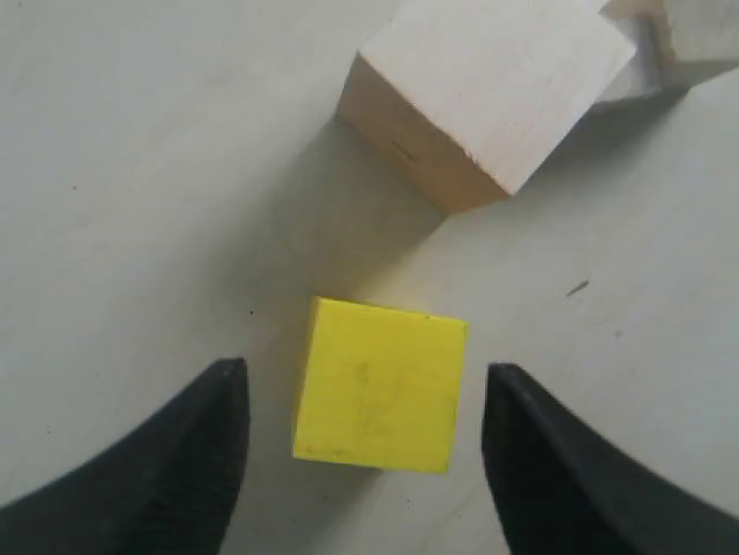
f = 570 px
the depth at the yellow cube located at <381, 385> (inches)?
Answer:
I'd say 8.3 inches.
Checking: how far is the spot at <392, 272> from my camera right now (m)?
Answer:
Close to 0.280 meters.
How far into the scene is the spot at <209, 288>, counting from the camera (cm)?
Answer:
Maybe 26.7 centimeters.
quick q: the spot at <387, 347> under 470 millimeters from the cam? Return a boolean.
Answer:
True
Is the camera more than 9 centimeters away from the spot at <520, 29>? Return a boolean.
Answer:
True
